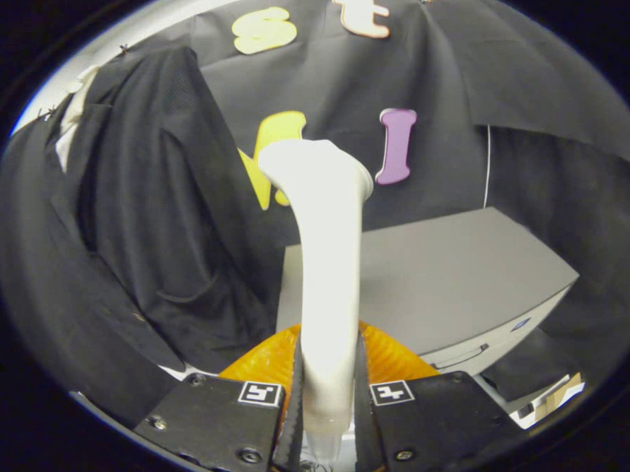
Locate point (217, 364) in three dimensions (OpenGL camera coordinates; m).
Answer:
(-0.184, -0.267, -0.334)

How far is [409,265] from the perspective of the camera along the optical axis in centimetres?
38.1

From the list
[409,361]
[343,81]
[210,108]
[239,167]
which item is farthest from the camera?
[343,81]

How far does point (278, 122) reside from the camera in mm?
584

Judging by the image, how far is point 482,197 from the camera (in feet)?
2.417

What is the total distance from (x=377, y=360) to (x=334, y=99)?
0.713 meters

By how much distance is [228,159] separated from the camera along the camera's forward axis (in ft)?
0.807

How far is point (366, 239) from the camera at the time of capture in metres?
0.478

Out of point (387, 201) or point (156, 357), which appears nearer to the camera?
point (156, 357)

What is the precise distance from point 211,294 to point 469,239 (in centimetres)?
48.0

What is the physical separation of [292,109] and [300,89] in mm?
79

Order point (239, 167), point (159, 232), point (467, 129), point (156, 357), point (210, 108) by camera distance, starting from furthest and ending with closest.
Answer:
1. point (467, 129)
2. point (156, 357)
3. point (239, 167)
4. point (159, 232)
5. point (210, 108)

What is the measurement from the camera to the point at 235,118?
22.26 inches

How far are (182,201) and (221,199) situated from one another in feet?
0.150

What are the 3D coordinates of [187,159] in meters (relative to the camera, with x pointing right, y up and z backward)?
(-0.138, 0.093, -0.208)

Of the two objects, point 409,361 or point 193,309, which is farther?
point 193,309

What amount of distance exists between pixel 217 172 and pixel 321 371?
0.237 m

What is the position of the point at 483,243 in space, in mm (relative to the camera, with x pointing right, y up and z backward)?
(341, -16, -380)

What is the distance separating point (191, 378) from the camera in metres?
0.062

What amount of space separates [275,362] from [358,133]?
2.357ft

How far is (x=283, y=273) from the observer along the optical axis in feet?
1.398

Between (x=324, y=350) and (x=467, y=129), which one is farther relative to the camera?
(x=467, y=129)

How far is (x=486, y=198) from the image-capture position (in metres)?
0.736
